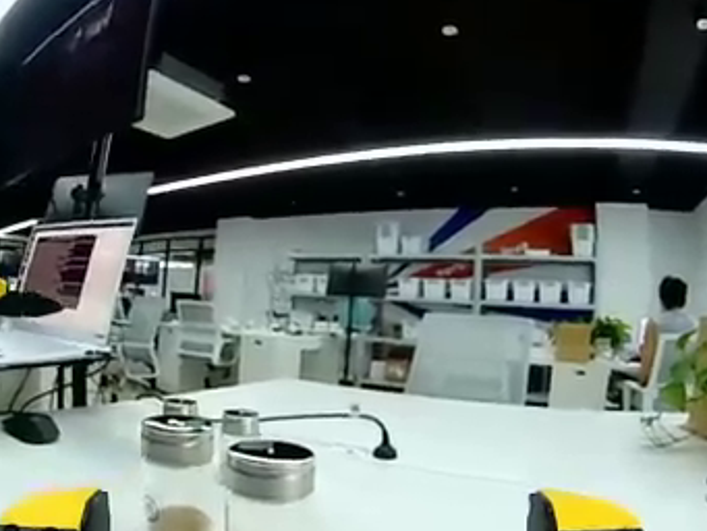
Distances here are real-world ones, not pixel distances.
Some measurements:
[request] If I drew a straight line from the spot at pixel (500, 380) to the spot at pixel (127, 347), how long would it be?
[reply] Roughly 2.71 m
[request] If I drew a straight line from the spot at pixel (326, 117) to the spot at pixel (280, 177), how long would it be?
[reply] Roughly 1.47 m
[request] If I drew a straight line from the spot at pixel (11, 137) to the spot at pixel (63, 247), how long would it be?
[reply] Roughly 0.39 m
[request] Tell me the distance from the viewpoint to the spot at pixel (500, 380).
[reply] Roughly 1.47 m
